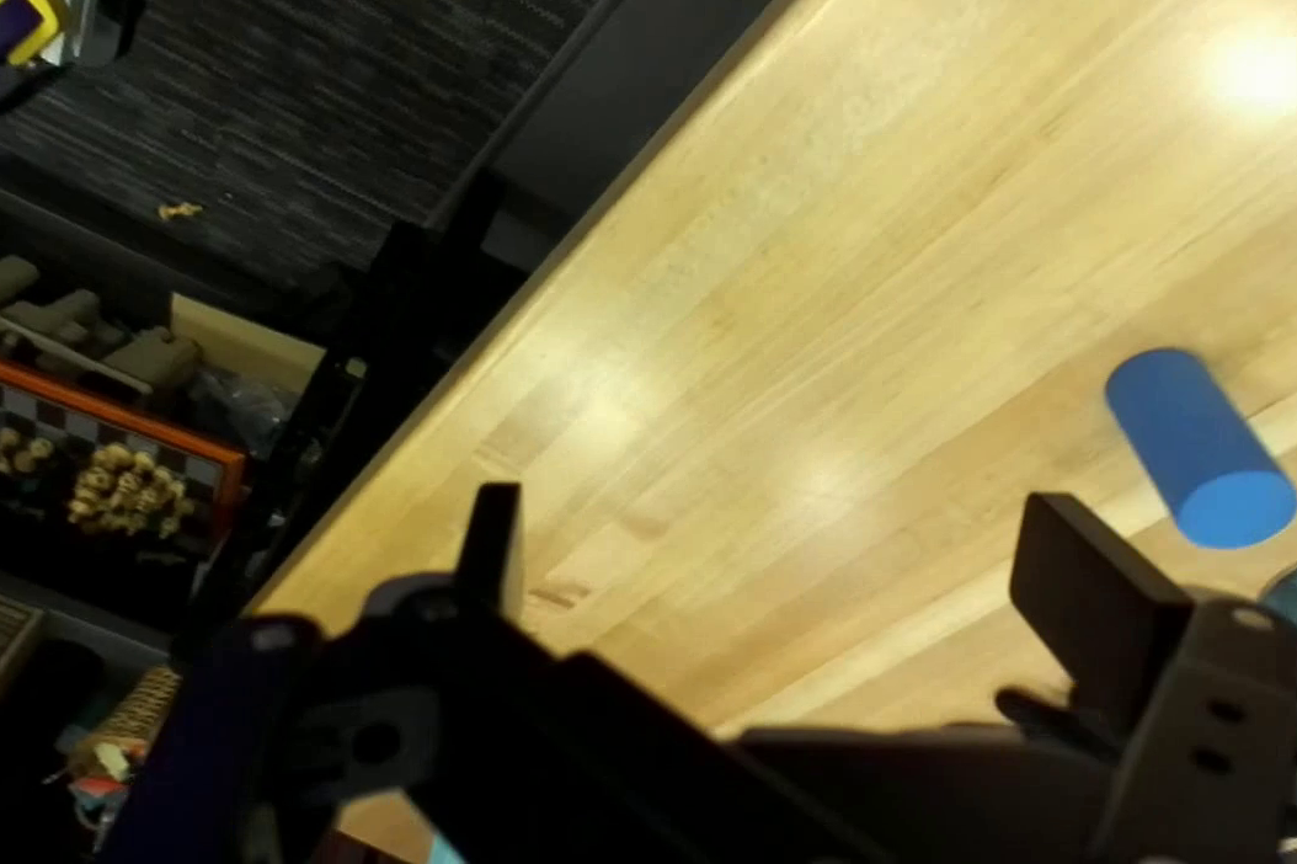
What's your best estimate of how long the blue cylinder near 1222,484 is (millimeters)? 83 millimeters
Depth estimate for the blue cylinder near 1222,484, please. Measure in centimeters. 31.0 centimeters
